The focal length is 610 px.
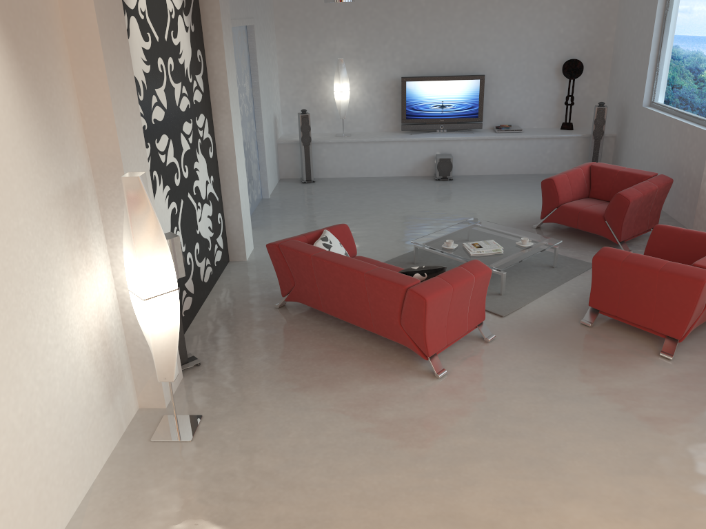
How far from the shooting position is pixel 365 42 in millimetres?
10072

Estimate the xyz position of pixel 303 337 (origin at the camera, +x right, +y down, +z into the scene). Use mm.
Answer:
(-433, 636, 5299)

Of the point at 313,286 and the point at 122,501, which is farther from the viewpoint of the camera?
the point at 313,286

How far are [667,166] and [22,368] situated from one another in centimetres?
788

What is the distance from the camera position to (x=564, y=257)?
6759 mm

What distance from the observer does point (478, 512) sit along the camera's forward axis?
3.41 meters

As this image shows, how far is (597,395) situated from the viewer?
4386 millimetres

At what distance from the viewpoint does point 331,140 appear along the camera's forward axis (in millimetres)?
10069

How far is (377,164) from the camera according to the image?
10240 mm

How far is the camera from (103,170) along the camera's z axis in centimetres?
375

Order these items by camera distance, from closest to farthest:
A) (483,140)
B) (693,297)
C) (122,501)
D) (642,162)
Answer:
(122,501)
(693,297)
(642,162)
(483,140)

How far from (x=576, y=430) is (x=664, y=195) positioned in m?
4.17

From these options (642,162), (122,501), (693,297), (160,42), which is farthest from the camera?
(642,162)

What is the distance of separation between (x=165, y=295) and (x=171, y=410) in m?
1.10

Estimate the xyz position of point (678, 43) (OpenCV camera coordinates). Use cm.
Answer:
(425, -289, 797)

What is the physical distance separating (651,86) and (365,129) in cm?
446

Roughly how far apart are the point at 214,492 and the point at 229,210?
3738 millimetres

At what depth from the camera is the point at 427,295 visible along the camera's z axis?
440 centimetres

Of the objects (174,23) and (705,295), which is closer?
(705,295)

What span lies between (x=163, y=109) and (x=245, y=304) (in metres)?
1.97

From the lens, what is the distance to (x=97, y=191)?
3.80 meters

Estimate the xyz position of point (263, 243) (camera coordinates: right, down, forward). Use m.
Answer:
(-1.10, -0.26, 7.50)

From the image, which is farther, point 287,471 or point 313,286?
point 313,286
